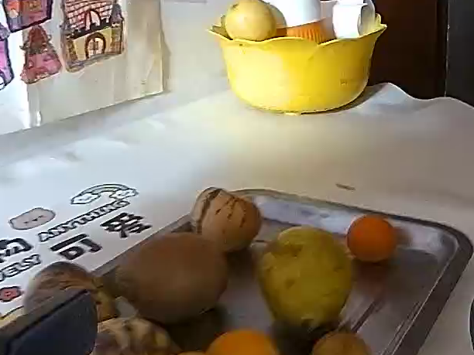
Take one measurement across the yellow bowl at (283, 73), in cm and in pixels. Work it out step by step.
Physical size ~ 16.2 cm
Edges: (227, 72), (370, 63)
Size in the image = sqrt((370 - 227)**2 + (72 - 63)**2) = 143 px
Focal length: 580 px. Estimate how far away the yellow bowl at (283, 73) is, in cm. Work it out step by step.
Distance = focal length * physical size / size in the image = 580 * 16.2 / 143 = 65.7 cm
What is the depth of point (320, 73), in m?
0.619
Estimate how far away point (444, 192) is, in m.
0.469
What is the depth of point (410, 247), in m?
0.380
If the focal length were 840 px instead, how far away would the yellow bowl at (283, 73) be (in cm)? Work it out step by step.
Distance = focal length * physical size / size in the image = 840 * 16.2 / 143 = 95.2 cm
